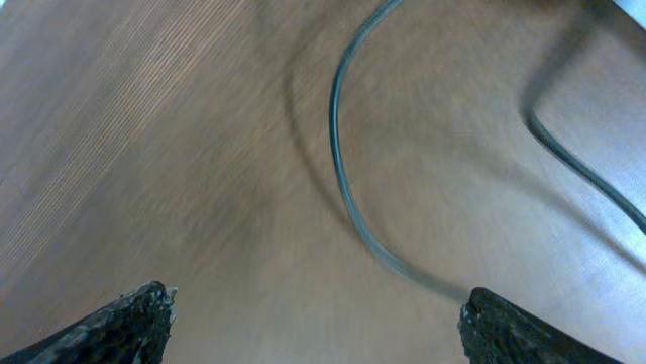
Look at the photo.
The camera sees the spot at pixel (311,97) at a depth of 21cm.
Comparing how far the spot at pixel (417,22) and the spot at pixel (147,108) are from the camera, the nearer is the spot at pixel (417,22).
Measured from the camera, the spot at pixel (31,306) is 26cm away.
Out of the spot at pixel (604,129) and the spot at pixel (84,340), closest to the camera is the spot at pixel (84,340).
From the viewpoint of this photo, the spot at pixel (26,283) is 26cm away.
